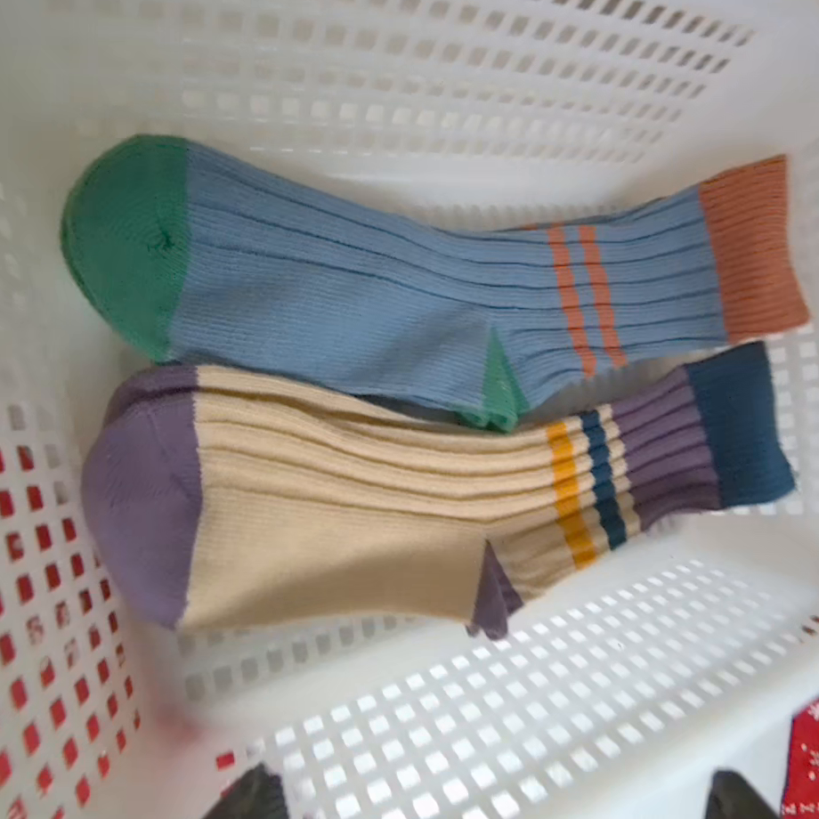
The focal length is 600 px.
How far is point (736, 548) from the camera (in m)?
0.324
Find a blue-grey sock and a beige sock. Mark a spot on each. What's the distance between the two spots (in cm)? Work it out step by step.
Blue-grey sock: pixel (365, 302), depth: about 23.0 cm
Beige sock: pixel (365, 504), depth: about 23.3 cm
Difference in the image plane: about 7.3 cm
Depth difference = 23.3 - 23.0 = 0.3 cm
Distance = sqrt(difference in the image plane^2 + depth difference^2) = sqrt(7.3^2 + 0.3^2) = 7.3 cm
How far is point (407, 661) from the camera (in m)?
0.248
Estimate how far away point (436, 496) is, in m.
0.248
